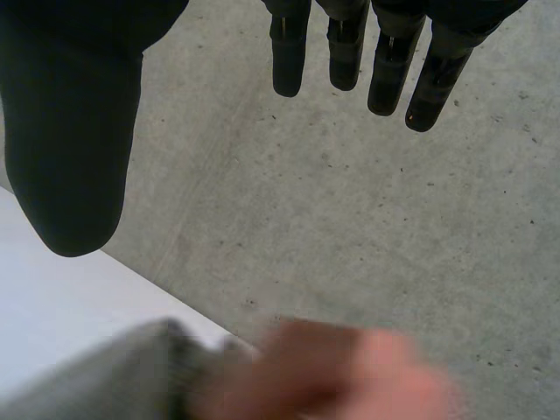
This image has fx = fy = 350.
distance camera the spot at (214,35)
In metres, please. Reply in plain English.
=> I'd say 0.705 m.
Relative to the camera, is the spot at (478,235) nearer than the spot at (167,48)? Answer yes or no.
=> yes
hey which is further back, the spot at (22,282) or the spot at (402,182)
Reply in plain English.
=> That's the spot at (402,182).
